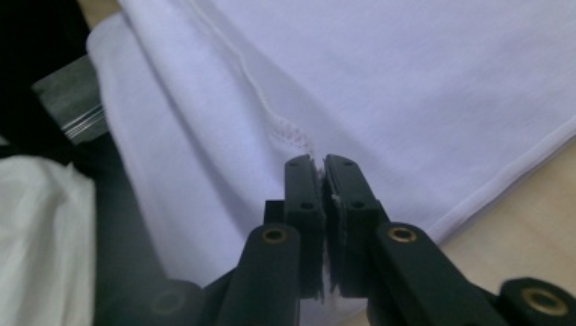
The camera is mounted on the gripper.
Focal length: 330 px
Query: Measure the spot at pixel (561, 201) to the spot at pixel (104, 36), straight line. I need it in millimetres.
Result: Looks like 329 millimetres.
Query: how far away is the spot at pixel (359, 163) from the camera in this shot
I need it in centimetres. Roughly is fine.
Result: Maybe 18 centimetres.
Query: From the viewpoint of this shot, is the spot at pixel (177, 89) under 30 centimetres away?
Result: yes
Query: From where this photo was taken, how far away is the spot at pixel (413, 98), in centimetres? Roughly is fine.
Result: The depth is 20 centimetres.
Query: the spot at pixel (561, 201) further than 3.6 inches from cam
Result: yes
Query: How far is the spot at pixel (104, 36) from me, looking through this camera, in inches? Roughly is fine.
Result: Its depth is about 11 inches.
